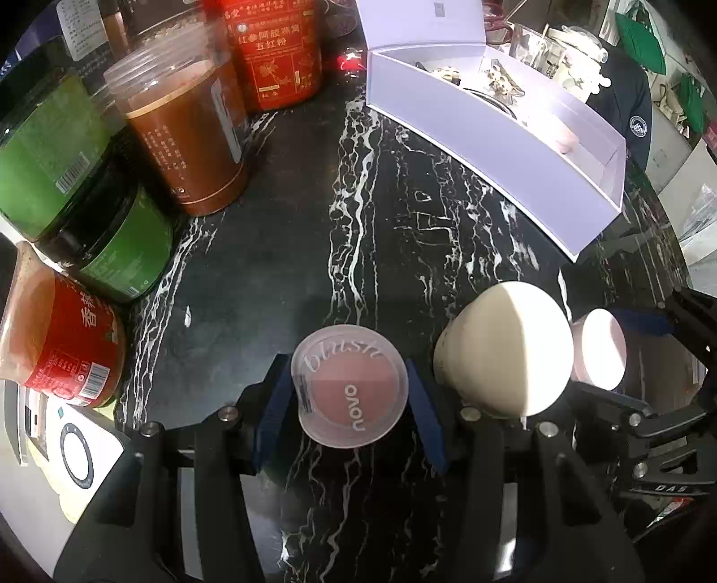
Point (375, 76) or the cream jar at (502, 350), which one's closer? the cream jar at (502, 350)
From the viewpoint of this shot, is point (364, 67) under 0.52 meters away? yes
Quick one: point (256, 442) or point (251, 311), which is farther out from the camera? point (251, 311)
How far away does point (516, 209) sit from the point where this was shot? 0.172 meters
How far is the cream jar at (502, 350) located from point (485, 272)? 0.078 meters
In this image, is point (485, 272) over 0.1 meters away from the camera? yes
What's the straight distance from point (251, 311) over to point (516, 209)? 0.193 meters
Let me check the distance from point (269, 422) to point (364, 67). 0.371 meters
